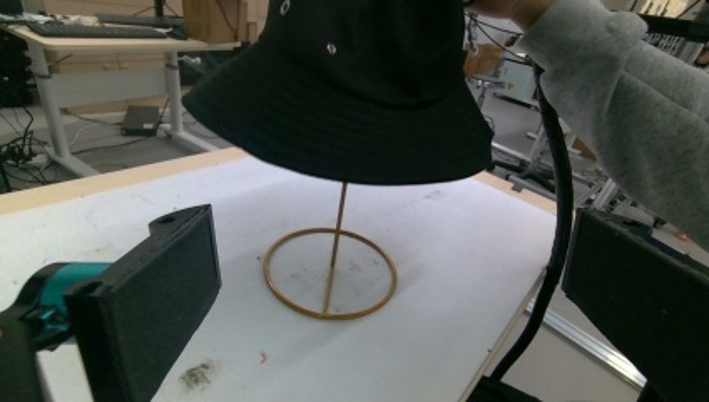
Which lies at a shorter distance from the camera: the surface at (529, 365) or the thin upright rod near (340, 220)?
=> The thin upright rod near (340, 220) is nearer.
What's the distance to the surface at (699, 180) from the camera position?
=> I'd estimate 11.8 in.
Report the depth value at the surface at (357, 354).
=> Roughly 13.6 in from the viewpoint.
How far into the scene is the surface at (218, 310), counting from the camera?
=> Roughly 14.3 in.
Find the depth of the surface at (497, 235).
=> The camera is 22.9 in from the surface at (497, 235).
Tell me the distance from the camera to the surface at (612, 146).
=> The depth is 13.3 in.
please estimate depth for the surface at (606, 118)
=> That's 13.0 in.
